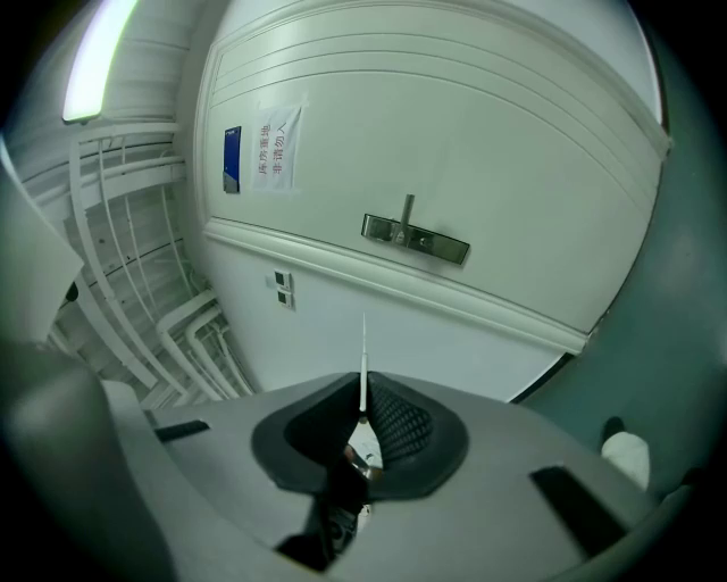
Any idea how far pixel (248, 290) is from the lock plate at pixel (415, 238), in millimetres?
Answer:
907 millimetres.
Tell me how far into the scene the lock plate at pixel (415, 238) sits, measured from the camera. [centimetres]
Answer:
47.9 centimetres.
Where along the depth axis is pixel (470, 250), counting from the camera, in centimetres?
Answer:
45.5 centimetres.
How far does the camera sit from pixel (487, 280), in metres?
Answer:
0.479 metres.
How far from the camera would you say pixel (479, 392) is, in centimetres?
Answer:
71.6 centimetres.
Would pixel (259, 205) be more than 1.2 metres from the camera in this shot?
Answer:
No.
